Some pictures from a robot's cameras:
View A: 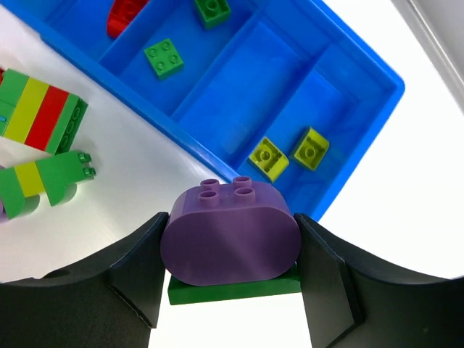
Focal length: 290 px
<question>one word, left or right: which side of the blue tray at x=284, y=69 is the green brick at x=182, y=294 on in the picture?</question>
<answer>left</answer>
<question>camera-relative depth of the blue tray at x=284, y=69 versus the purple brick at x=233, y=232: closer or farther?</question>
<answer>farther</answer>
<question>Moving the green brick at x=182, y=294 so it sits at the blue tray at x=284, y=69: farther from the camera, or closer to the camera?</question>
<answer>farther</answer>
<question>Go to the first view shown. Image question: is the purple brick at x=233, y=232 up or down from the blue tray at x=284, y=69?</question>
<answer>down</answer>
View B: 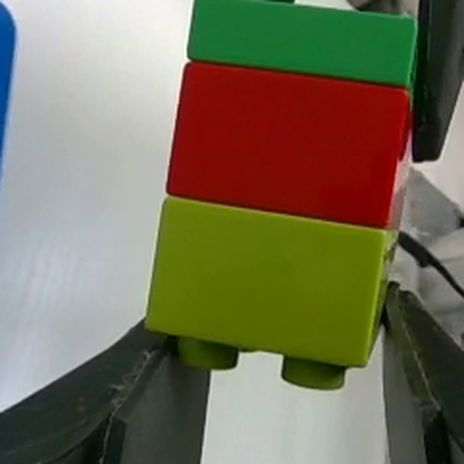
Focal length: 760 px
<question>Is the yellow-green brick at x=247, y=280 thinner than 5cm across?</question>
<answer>Yes</answer>
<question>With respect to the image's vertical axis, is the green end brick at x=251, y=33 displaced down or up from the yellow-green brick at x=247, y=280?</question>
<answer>up</answer>
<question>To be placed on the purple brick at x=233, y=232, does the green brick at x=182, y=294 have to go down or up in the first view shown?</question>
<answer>up</answer>
